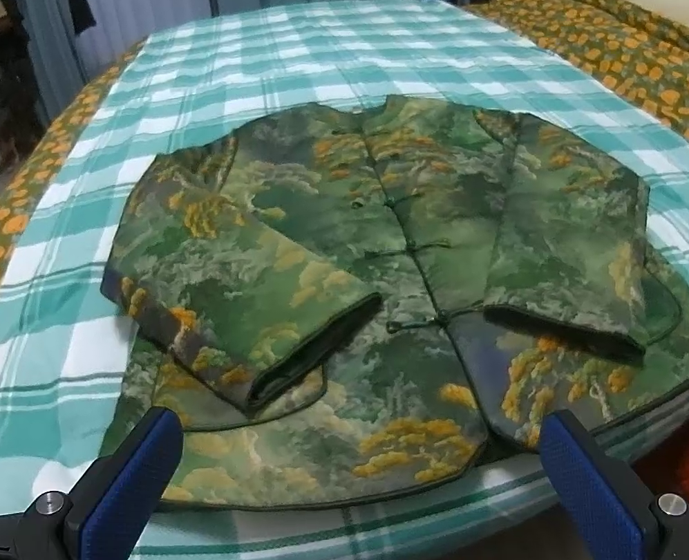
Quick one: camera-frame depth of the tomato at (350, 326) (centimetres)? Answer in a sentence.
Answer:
No tomato in view, so I can't say.
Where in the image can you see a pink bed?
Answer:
There isn't a pink bed in this view.
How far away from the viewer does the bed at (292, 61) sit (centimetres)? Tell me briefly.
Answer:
Around 90.8 centimeters.
